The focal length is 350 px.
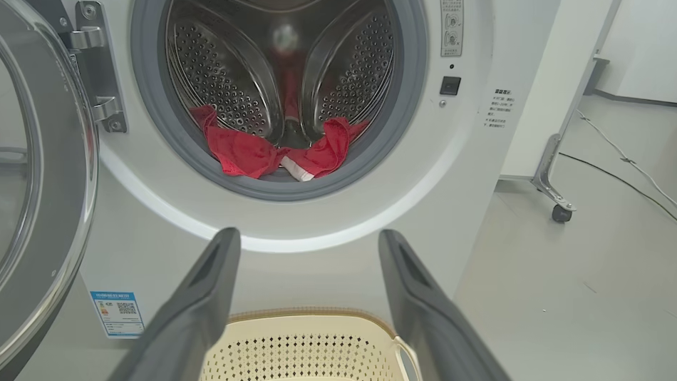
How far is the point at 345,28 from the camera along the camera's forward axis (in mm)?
699

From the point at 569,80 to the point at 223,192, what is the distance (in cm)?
109.1

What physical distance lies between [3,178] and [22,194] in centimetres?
2.0

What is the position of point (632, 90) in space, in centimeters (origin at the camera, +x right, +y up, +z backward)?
(233.8, 79.8, -286.4)

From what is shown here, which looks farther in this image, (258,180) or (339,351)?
(339,351)

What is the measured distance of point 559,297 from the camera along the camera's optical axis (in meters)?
0.827

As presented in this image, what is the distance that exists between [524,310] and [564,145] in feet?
4.455

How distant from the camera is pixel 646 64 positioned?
2766 mm

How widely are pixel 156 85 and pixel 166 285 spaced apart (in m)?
0.291

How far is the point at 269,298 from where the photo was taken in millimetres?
540

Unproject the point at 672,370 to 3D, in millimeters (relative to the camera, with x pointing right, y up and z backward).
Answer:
(656, -352, -673)

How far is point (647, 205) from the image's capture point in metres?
1.314

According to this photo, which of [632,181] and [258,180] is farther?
[632,181]

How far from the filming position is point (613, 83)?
2.868 m

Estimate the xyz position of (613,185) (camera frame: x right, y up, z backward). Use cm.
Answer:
(111.0, 1.8, -144.6)

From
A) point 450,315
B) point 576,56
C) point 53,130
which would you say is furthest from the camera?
point 576,56

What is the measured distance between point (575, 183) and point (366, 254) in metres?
1.290

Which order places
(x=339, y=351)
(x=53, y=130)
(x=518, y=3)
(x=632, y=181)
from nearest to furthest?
(x=53, y=130) → (x=518, y=3) → (x=339, y=351) → (x=632, y=181)

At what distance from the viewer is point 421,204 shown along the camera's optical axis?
488 millimetres

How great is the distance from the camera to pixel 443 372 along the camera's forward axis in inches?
2.51

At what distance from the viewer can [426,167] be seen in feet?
1.575

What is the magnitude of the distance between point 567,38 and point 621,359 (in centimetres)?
82.6

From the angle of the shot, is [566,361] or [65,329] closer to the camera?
[65,329]
